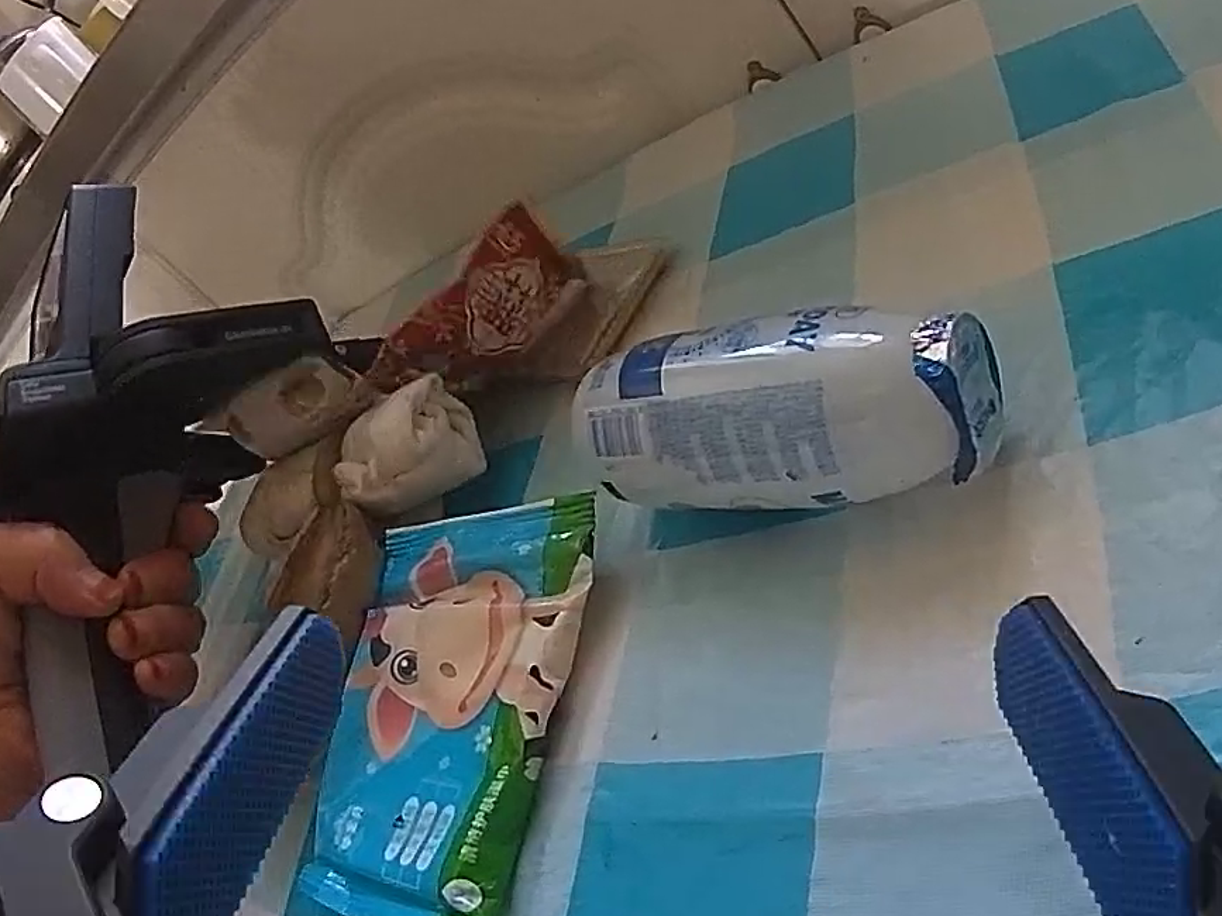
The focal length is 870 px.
Operator: How far into the scene is the white bottle seen at <808, 406>, counting from the camera?
Robot: 0.163 m
Operator: Tell me if the white bottle seen at <808, 406> would slide into a 0.02 m opening without touching the sides.
Robot: no
